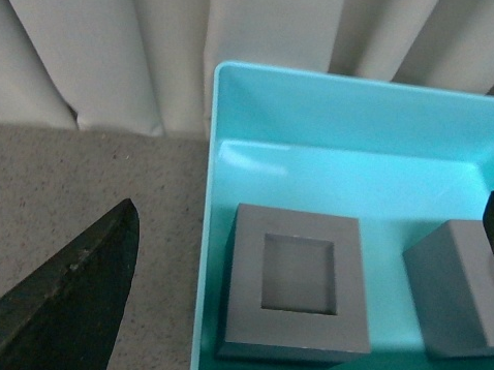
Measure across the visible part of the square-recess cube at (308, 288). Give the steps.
True size ~ 8.9 cm
Opposite edges: (230, 280), (364, 295)
Size in pixels = sqrt((364 - 230)**2 + (295 - 280)**2) = 135 px
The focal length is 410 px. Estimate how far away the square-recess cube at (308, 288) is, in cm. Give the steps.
Depth = focal length * true size / size in pixels = 410 * 8.9 / 135 = 27.0 cm
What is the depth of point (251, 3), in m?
0.285
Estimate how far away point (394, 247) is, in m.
0.391
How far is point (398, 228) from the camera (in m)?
0.405
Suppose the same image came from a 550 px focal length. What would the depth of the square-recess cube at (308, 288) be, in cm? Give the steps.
Depth = focal length * true size / size in pixels = 550 * 8.9 / 135 = 36.3 cm
